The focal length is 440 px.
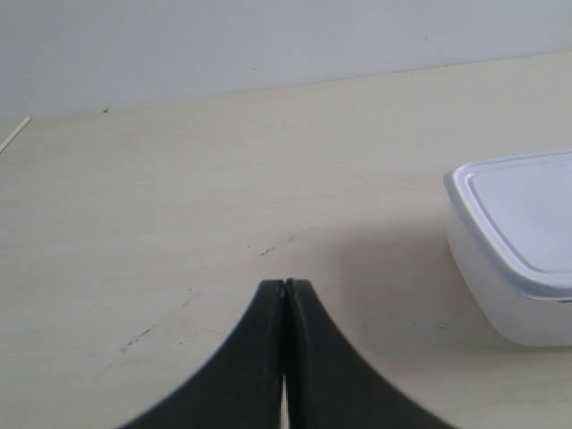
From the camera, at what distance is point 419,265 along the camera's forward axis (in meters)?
0.344

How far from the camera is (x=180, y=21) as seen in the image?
59.6cm

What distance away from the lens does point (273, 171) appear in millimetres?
479

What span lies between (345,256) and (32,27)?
0.526m

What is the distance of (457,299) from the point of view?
12.39 inches

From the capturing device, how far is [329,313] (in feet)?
1.043

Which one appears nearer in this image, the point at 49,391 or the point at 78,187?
the point at 49,391

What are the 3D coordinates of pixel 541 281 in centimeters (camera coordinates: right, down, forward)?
(13.7, 4.7, 23.8)

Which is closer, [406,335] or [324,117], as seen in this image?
[406,335]

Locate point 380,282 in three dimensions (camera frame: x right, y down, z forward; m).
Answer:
(0.073, 0.067, 0.335)

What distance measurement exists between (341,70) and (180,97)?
0.244 m

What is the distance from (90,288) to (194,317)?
3.98 inches

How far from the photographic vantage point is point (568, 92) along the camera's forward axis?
539 millimetres

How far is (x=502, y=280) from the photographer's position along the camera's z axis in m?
0.256

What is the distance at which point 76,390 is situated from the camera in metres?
0.292

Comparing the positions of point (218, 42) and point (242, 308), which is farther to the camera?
point (218, 42)

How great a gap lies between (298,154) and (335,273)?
189 mm

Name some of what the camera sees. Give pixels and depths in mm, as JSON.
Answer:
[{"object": "shallow rectangular white plastic container", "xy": [522, 241], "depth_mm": 264}]
